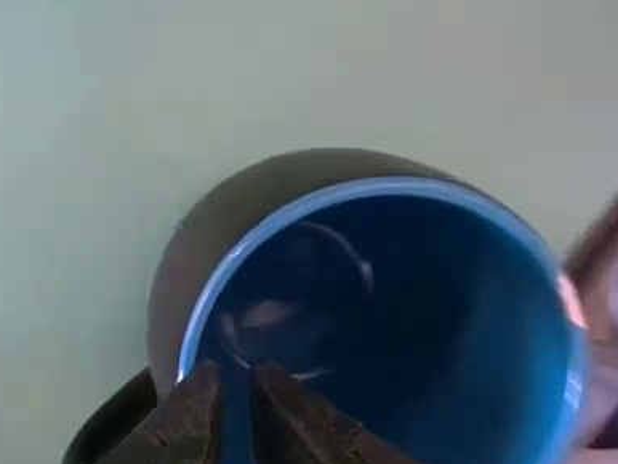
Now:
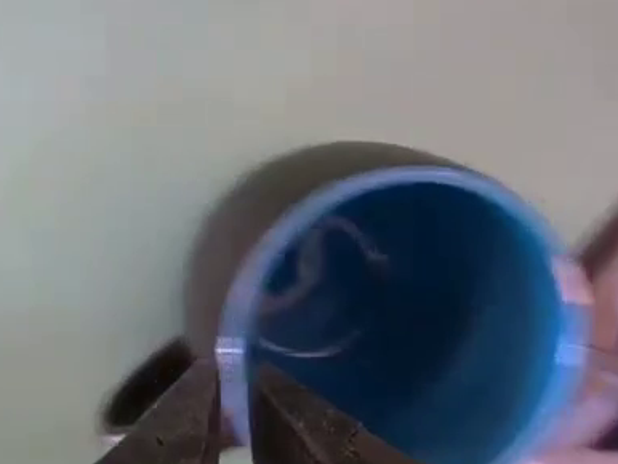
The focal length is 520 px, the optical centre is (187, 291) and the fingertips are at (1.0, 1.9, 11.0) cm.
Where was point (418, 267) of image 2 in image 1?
[405, 284]
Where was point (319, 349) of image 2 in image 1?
[302, 372]
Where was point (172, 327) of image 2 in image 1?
[143, 355]
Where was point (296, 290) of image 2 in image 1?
[280, 305]
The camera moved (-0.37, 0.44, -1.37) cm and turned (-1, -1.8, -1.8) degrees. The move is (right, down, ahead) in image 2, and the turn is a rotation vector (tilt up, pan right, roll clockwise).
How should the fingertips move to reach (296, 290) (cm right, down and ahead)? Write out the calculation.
Same point in image 1: (280, 305)
Lens distortion: small
With the camera's turn undone = (280, 305) rotated by (1, 1.8, 1.8) degrees = (297, 299)
Disparity in y = 299 - 290 = 9 px, too small to triangulate
Depth ≈ 20.6 cm
Right of the camera = (x - centre x) · depth / focal length = (296 - 187) · 20.6 / 520 = 4.3 cm
Down from the camera = (y - centre y) · depth / focal length = (290 - 291) · 20.6 / 520 = 0.0 cm
From the fingertips = (right, down, depth) - fingertips = (4.3, 0.0, 20.6) - (1.0, 1.9, 11.0) = (3.3, -1.9, 9.6) cm
Would closing now pinch that exact spot? no
